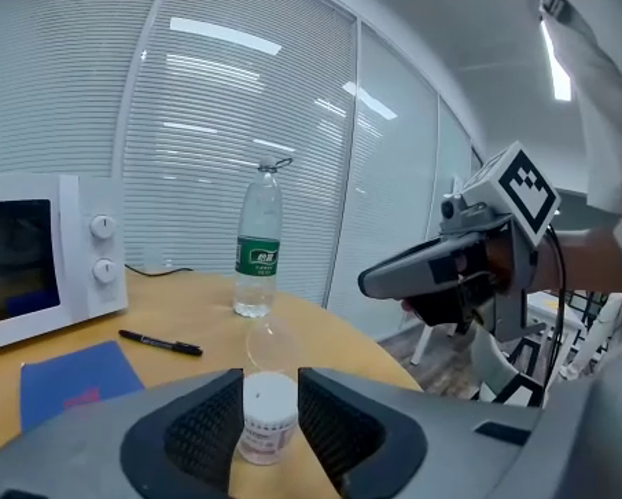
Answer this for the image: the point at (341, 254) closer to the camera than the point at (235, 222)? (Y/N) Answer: N
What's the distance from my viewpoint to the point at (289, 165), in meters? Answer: 0.938
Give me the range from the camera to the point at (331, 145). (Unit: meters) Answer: 1.057
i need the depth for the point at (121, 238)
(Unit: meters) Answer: 0.266
